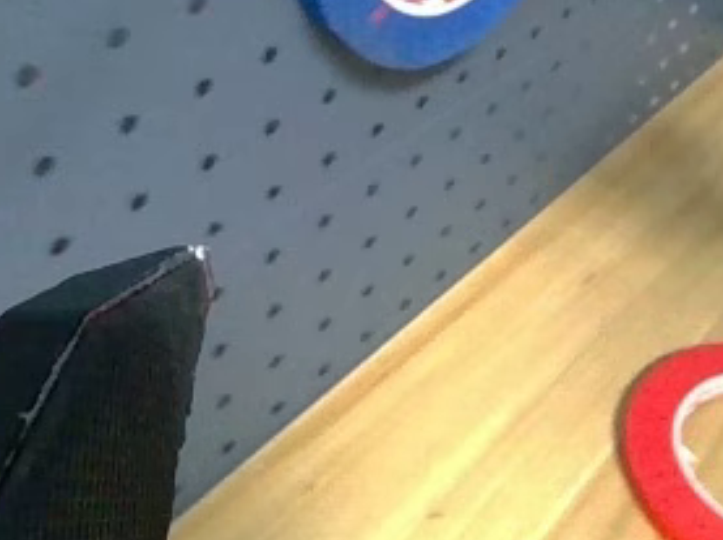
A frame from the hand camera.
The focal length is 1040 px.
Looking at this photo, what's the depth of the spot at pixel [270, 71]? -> around 30 cm
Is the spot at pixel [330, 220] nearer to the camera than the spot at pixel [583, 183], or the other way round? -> the spot at pixel [330, 220]
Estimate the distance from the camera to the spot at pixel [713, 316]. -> around 43 cm
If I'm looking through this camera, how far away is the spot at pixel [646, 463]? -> around 37 cm
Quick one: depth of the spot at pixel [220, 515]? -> around 36 cm
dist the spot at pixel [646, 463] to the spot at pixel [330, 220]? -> around 14 cm
